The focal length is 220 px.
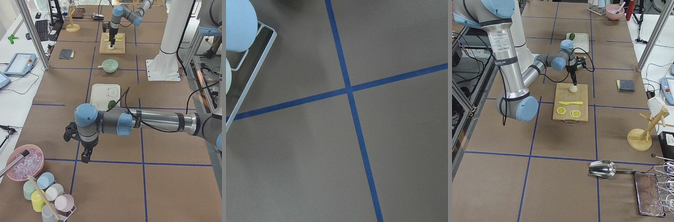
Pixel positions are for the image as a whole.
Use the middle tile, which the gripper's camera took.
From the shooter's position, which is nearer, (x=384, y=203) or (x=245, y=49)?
(x=245, y=49)

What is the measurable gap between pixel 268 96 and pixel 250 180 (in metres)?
0.149

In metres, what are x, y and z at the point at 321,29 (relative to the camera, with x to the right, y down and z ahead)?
(-0.028, -0.142, 0.374)

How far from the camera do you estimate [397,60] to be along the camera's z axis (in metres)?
0.366

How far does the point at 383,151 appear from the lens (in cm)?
36.5

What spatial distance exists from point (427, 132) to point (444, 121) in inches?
1.31

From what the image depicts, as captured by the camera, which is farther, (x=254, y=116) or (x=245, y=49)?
(x=254, y=116)

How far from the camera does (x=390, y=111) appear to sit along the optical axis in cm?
36.6

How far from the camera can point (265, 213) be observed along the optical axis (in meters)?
0.373

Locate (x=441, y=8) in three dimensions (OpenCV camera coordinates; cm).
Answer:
(17.7, -17.3, 36.4)

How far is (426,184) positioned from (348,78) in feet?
0.729

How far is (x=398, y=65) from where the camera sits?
36.6cm

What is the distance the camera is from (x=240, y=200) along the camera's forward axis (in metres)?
0.376

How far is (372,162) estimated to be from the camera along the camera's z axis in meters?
0.366

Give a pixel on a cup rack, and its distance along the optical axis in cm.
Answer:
(249, 86), 37.4 cm

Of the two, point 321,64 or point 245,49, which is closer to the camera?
point 245,49

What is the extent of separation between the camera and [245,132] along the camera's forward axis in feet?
1.237

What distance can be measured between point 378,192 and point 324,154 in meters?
0.111
